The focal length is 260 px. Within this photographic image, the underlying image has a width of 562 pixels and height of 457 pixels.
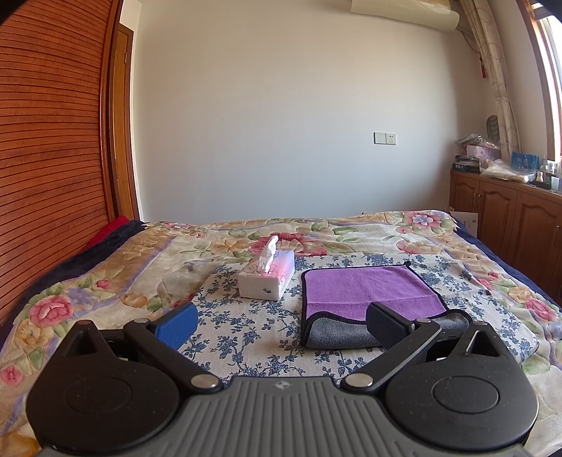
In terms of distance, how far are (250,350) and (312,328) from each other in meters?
0.102

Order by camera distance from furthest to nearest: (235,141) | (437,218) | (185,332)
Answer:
(235,141) > (437,218) > (185,332)

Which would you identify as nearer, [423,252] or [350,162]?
[423,252]

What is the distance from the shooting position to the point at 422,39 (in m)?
1.368

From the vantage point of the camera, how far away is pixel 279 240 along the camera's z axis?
3.141 ft

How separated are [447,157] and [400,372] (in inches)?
85.03

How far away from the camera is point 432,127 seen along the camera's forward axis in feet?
5.300

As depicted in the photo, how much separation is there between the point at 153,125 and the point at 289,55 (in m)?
1.141

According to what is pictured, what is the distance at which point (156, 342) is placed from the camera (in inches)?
3.06

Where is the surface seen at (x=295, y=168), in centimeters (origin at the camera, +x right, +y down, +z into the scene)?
(8.6, -52.3, 178.9)

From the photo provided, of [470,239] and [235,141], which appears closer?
[470,239]

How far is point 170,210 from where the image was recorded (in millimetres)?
1917

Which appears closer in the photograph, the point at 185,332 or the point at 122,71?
the point at 185,332

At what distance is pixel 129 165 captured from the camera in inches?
67.49

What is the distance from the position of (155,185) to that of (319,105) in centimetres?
137.8

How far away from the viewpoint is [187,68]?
5.045 feet

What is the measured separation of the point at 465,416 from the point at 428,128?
6.921ft

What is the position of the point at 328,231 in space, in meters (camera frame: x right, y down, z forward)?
(0.180, -0.049, 1.030)

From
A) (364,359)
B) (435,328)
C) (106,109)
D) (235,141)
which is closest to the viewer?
(435,328)

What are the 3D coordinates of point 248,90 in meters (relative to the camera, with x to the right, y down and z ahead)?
(-0.247, -1.078, 1.606)

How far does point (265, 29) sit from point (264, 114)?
705mm

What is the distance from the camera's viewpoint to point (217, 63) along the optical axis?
1532mm

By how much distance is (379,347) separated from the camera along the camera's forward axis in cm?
36.6
